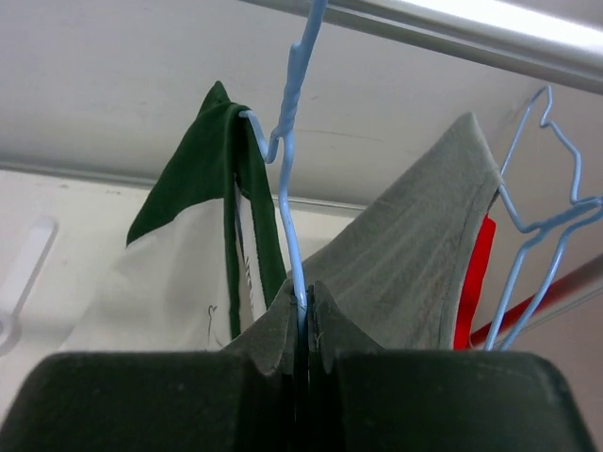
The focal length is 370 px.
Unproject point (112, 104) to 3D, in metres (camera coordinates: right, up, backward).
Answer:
(-0.314, 0.201, -0.596)

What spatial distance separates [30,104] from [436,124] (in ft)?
2.229

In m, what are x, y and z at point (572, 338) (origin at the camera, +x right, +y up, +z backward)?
(0.360, -0.149, -0.495)

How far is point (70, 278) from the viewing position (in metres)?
0.562

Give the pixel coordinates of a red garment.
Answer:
[471, 282]

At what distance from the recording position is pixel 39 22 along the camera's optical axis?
0.492 meters

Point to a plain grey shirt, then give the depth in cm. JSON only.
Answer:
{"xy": [415, 264], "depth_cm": 33.7}

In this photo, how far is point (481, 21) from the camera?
4.81 inches

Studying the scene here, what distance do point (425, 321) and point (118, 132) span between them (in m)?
0.602

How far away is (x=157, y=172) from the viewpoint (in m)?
0.724

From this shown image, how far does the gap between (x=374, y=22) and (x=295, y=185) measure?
639mm

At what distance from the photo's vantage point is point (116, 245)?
0.606 metres

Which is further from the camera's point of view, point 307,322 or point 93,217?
point 93,217

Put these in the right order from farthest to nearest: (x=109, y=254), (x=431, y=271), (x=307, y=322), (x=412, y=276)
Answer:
(x=109, y=254) > (x=412, y=276) > (x=431, y=271) > (x=307, y=322)

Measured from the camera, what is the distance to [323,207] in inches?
29.61

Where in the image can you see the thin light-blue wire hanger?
[287, 141]

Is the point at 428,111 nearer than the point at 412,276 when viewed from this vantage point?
No

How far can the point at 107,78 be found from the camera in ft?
1.835

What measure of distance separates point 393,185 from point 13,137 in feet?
2.164

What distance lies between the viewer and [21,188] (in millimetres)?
624
